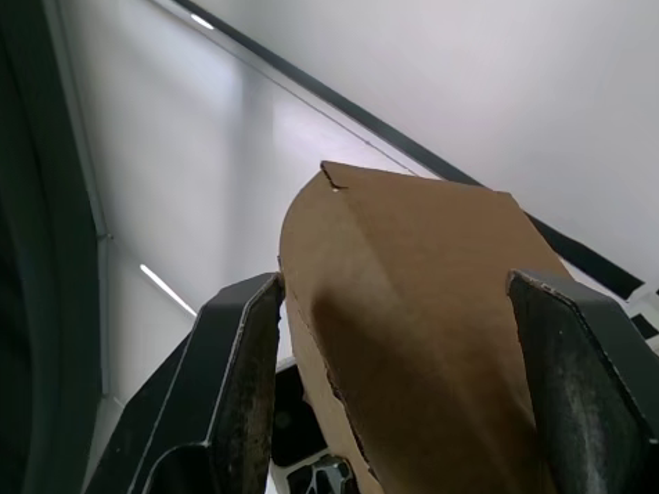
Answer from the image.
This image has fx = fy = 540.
Please compute the straight-line distance between the surface at (576, 305) and the surface at (341, 242). Answer: 1.9in
How far is it from the surface at (497, 327) over to the surface at (515, 252)? Answer: 1.2in
Which lies at a shorter distance from the camera: the surface at (497, 327) or the surface at (515, 252)? Answer: the surface at (497, 327)
What distance separates the surface at (576, 305) from the camera? Answer: 2.9in
